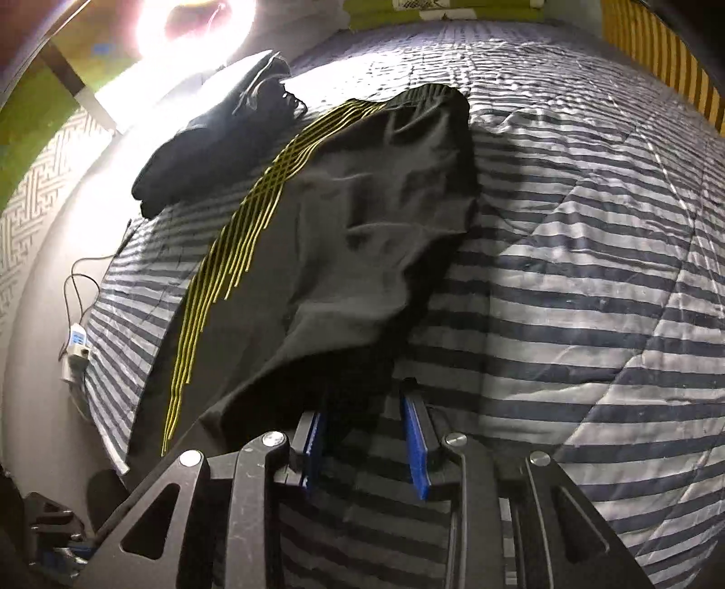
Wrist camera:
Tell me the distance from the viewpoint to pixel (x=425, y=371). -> 149 mm.
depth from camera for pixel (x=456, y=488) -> 63 mm.
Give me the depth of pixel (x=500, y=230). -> 167 mm.
